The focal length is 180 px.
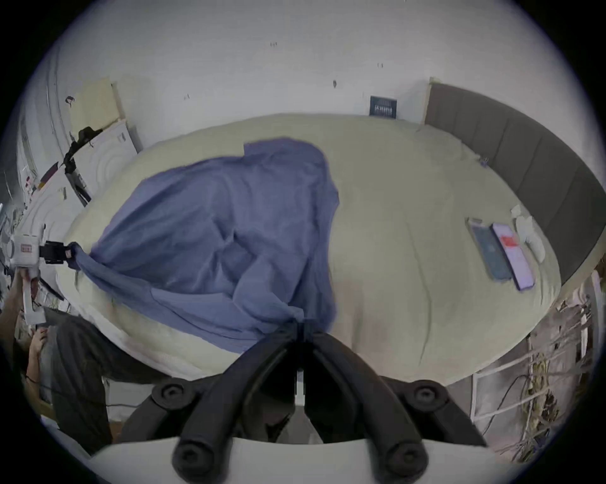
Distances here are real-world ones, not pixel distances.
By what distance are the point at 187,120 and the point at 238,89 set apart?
0.458 m

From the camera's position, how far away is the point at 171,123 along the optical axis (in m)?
0.899

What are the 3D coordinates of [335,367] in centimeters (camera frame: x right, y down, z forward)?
(1.4, 5.1, 6.2)

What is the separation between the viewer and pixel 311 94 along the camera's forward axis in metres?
0.787

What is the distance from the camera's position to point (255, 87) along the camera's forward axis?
759 millimetres

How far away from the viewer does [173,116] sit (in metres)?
0.862

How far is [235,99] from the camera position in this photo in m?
0.809

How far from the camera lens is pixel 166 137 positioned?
3.219 ft

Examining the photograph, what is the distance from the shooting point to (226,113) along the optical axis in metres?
0.880

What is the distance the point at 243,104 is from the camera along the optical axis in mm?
841

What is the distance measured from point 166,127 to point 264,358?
1628 millimetres

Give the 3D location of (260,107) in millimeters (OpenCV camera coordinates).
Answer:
(-256, -816, 864)

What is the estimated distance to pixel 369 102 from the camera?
2.598 ft

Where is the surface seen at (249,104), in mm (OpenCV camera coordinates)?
(-325, -833, 845)
